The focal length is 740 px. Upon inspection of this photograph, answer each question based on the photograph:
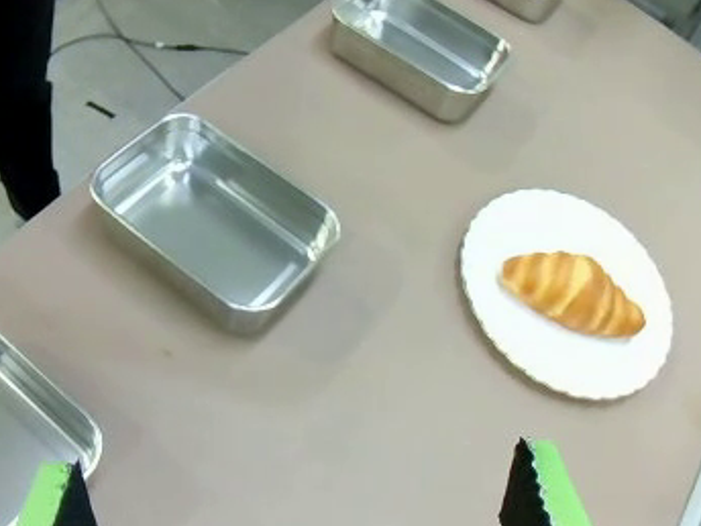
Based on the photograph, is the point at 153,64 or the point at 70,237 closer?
the point at 70,237

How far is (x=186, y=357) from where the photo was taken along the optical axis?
0.553 metres

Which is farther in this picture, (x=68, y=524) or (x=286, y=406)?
(x=286, y=406)

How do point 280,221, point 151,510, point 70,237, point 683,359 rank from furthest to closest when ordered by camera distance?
point 683,359, point 280,221, point 70,237, point 151,510

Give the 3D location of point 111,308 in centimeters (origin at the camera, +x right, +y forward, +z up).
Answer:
(-18.7, 55.8, -3.6)

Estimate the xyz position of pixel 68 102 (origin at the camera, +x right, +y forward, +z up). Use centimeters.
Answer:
(-73.1, 180.9, 42.6)

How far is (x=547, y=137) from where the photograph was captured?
807mm

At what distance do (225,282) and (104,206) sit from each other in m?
0.116

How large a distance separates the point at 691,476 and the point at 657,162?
38.5 cm

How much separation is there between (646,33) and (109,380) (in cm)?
89.0

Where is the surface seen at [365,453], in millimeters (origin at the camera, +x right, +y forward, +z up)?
(14, 551, -144)

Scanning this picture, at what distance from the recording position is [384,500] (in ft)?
1.748

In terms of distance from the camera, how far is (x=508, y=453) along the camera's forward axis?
58.1 centimetres

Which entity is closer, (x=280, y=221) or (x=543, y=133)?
(x=280, y=221)

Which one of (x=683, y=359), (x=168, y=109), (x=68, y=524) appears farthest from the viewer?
(x=168, y=109)

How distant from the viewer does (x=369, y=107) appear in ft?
2.491

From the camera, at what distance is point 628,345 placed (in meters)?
0.660

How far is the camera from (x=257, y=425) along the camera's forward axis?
0.540 meters

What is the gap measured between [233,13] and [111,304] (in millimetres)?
1788

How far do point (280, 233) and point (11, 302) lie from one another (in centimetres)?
23.1

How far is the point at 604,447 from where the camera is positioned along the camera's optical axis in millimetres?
608

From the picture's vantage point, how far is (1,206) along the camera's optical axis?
62.42 inches

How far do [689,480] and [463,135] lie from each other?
1.357 ft
